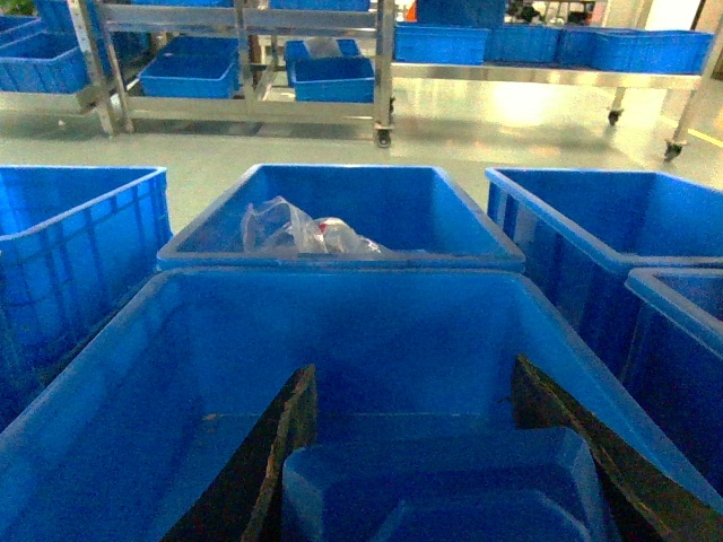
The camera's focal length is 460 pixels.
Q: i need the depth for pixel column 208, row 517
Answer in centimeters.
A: 6.1 cm
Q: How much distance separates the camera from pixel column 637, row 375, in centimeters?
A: 40.2 cm
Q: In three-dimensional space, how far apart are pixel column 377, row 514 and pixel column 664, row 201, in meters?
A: 0.958 m
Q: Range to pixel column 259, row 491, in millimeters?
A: 63 mm
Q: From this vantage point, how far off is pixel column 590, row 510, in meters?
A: 0.067 m
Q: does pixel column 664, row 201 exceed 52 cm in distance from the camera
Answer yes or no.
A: yes
